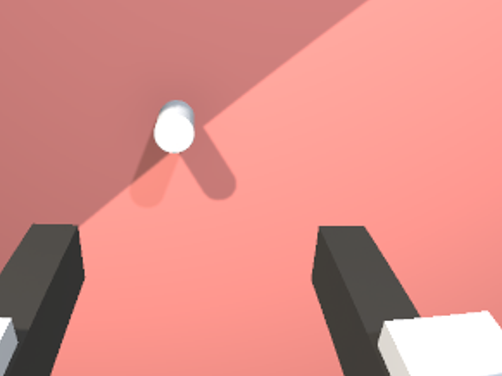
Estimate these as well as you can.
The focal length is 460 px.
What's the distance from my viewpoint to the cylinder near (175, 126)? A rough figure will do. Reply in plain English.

It's 266 millimetres away.

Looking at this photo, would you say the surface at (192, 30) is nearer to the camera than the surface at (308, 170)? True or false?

true

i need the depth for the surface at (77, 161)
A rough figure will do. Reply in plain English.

Around 306 millimetres.

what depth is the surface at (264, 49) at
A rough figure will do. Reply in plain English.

It's roughly 292 millimetres from the lens.

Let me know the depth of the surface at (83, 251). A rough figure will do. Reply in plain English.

About 335 millimetres.

